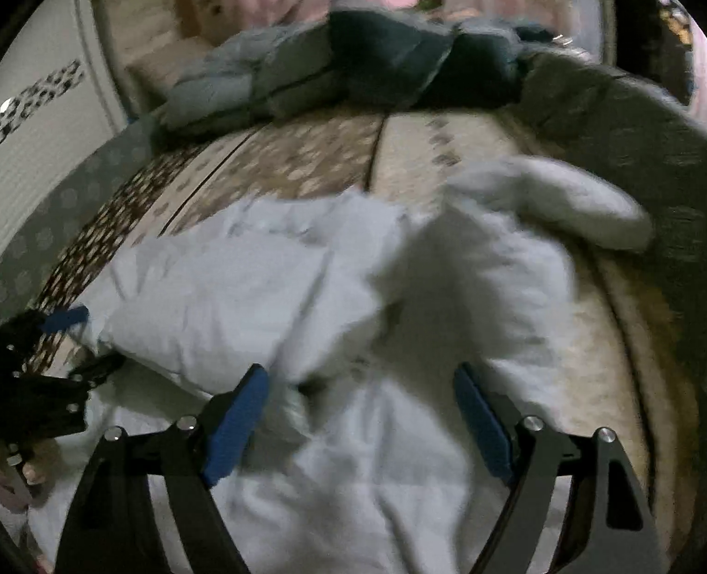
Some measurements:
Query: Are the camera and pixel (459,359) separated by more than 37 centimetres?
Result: no
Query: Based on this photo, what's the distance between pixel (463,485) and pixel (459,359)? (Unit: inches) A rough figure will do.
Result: 3 inches
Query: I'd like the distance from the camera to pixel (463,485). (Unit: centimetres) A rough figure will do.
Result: 13 centimetres
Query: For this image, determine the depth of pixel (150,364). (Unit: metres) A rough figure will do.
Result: 0.15 metres
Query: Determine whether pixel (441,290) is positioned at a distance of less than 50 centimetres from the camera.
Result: yes
